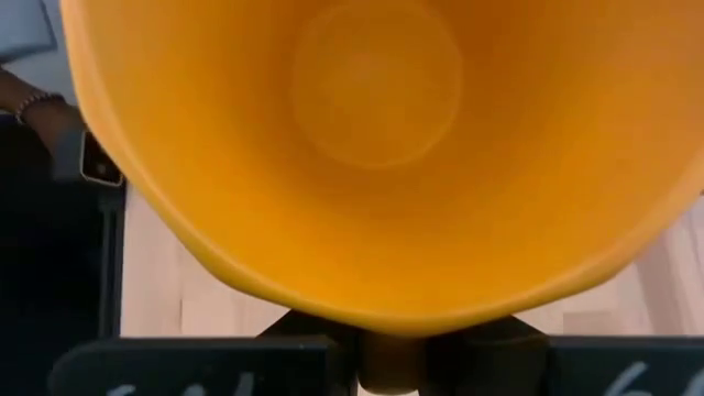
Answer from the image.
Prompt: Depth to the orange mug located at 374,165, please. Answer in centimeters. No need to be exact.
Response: roughly 13 cm

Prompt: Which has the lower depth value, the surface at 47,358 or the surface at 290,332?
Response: the surface at 290,332

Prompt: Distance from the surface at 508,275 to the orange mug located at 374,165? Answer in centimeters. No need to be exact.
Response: roughly 7 cm

